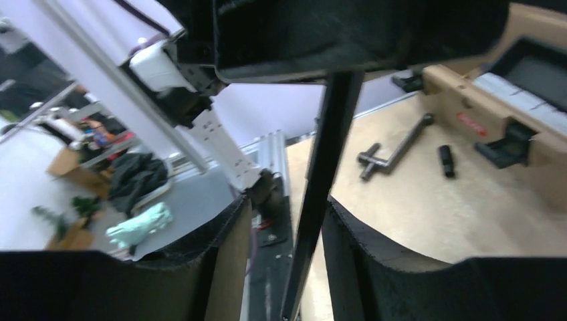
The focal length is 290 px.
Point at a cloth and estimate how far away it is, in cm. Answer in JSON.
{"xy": [140, 172], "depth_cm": 95.0}
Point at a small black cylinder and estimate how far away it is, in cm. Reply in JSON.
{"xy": [445, 156], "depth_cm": 60.8}
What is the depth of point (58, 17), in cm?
64.8
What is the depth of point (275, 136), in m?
0.94
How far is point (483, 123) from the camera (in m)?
0.53
